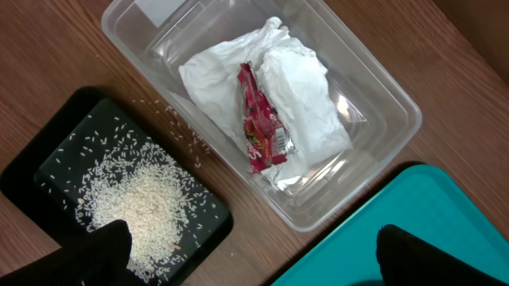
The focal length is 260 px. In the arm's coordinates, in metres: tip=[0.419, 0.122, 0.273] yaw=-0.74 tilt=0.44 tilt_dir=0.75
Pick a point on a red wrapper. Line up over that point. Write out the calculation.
Red wrapper: pixel (267, 137)
Spot straight below the gripper: (247, 164)
Gap right in the picture ≈ 0.024 m
Gap up in the picture ≈ 0.038 m
Picture right, in the arm's axes = (cos(yaw), sin(yaw)) = (cos(-0.74), sin(-0.74)) = (0.738, -0.674)
Picture up, in the arm's axes = (-sin(yaw), cos(yaw)) = (0.674, 0.738)
Move = gap right × picture right + gap up × picture up = 0.024 × (0.738, -0.674) + 0.038 × (0.674, 0.738) = (0.043, 0.012) m
Goal = tip + move = (0.419, 0.122) + (0.043, 0.012) = (0.462, 0.134) m
Distance to move = √(0.043² + 0.012²) = 0.045 m
Lined up before the move (within 0.02 m)? 0.045 ≥ 0.02, so no
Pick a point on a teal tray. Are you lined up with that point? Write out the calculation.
Teal tray: pixel (423, 203)
Spot straight below the gripper: (247, 164)
Gap right in the picture ≈ 0.259 m
Gap up in the picture ≈ -0.056 m
Picture right, in the arm's axes = (cos(yaw), sin(yaw)) = (cos(-0.74), sin(-0.74)) = (0.738, -0.674)
Picture up, in the arm's axes = (-sin(yaw), cos(yaw)) = (0.674, 0.738)
Move = gap right × picture right + gap up × picture up = 0.259 × (0.738, -0.674) + (-0.056) × (0.674, 0.738) = (0.153, -0.216) m
Goal = tip + move = (0.419, 0.122) + (0.153, -0.216) = (0.572, -0.094) m
Distance to move = √(0.153² + (-0.216)²) = 0.265 m
Lined up (within 0.02 m)? 0.265 ≥ 0.02, so no
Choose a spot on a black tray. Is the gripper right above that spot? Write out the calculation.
Black tray: pixel (29, 170)
Spot straight below the gripper: (247, 164)
Gap right in the picture ≈ -0.305 m
Gap up in the picture ≈ -0.012 m
Picture right, in the arm's axes = (cos(yaw), sin(yaw)) = (cos(-0.74), sin(-0.74)) = (0.738, -0.674)
Picture up, in the arm's axes = (-sin(yaw), cos(yaw)) = (0.674, 0.738)
Move = gap right × picture right + gap up × picture up = -0.305 × (0.738, -0.674) + (-0.012) × (0.674, 0.738) = (-0.233, 0.197) m
Goal = tip + move = (0.419, 0.122) + (-0.233, 0.197) = (0.186, 0.319) m
Distance to move = √((-0.233)² + 0.197²) = 0.305 m
Lined up (within 0.02 m)? 0.305 ≥ 0.02, so no
